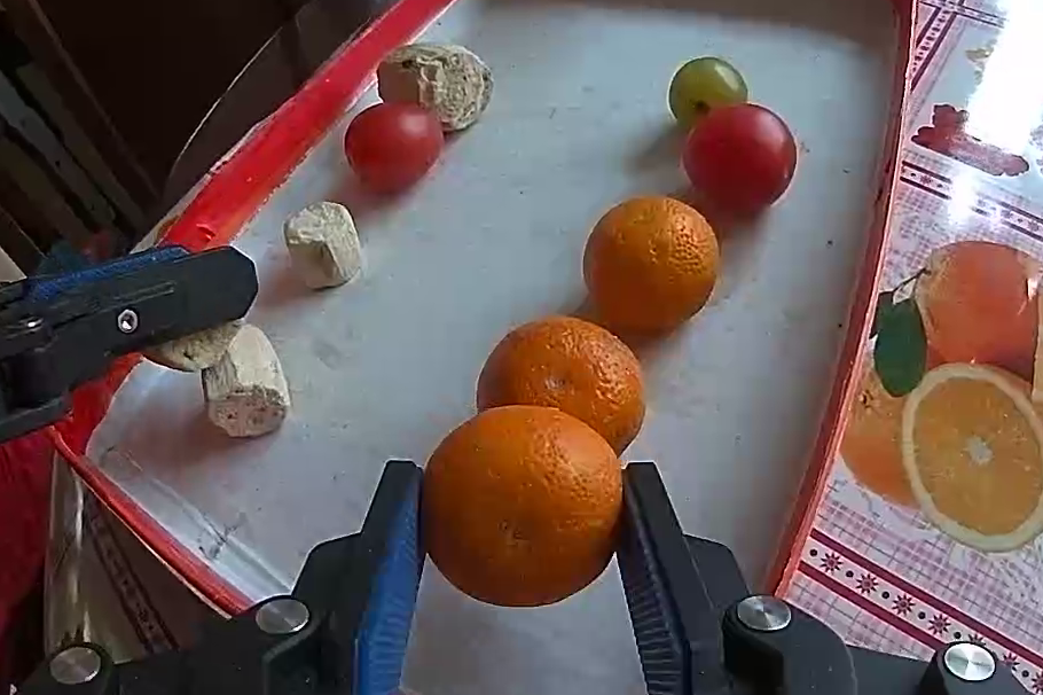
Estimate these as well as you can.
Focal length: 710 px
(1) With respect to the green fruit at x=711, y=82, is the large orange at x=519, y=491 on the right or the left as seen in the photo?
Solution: left
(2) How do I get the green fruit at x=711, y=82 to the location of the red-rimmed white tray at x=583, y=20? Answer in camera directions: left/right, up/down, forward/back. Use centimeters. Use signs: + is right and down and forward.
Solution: -3.2, -5.3, 8.1
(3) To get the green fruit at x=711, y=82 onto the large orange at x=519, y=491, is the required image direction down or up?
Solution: down
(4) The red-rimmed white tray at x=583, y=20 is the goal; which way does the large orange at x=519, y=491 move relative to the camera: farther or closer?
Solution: farther
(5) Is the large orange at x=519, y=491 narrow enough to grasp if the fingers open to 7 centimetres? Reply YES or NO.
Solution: YES.
